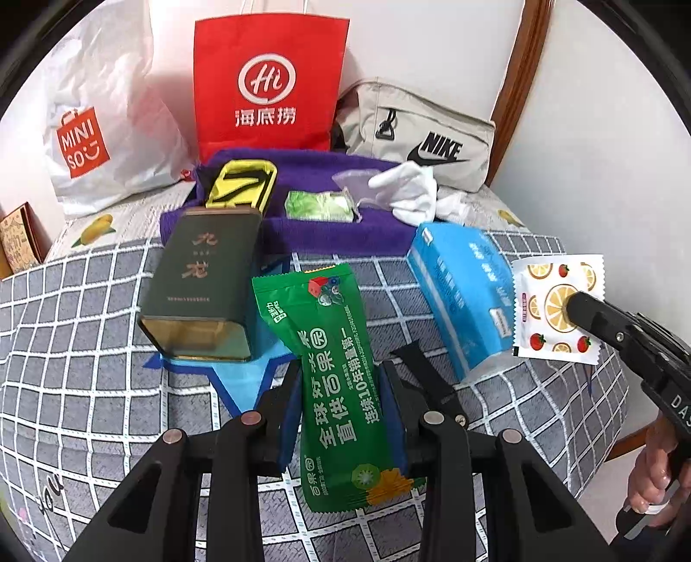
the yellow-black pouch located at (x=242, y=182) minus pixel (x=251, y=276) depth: 9.1cm
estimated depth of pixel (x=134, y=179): 26.8cm
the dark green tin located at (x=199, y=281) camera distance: 15.9cm
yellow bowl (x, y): not visible
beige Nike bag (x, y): (x=423, y=138)
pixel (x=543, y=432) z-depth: 17.6cm
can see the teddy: no
